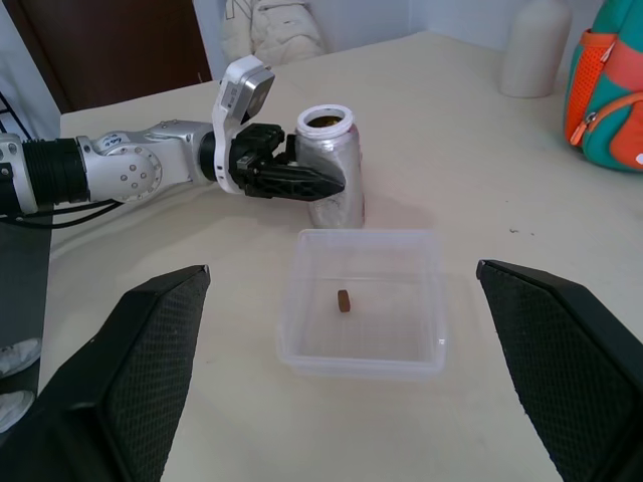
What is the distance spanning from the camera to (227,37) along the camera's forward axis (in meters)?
1.221

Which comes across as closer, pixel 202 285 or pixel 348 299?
pixel 202 285

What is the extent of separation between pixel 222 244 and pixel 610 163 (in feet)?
1.282

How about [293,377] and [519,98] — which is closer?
[293,377]

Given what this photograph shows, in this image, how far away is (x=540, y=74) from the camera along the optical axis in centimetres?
54.7

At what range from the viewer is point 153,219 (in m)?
0.401

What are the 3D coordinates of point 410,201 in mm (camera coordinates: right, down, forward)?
(94, -37, 393)

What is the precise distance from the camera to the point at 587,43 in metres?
0.388

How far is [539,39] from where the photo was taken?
1.718ft

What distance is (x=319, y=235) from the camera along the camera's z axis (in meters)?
0.307

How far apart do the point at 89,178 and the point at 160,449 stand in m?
0.309

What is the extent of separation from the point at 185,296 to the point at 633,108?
45.2 centimetres

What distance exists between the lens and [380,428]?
221 mm

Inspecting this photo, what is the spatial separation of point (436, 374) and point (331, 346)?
0.227ft

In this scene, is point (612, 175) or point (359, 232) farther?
point (612, 175)

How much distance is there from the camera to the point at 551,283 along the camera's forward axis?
0.252 feet

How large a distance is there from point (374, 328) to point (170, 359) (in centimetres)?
21.3

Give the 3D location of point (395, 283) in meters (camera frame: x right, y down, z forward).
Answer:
(0.062, 0.035, 0.306)

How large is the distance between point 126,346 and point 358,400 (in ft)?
0.649

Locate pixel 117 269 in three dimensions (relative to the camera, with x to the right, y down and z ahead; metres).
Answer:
(-0.174, 0.028, 0.349)

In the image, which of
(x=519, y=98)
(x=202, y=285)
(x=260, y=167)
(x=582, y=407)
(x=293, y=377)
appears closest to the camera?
(x=582, y=407)

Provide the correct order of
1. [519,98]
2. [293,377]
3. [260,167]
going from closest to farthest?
1. [293,377]
2. [260,167]
3. [519,98]

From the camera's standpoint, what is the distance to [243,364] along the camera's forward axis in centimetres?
26.1
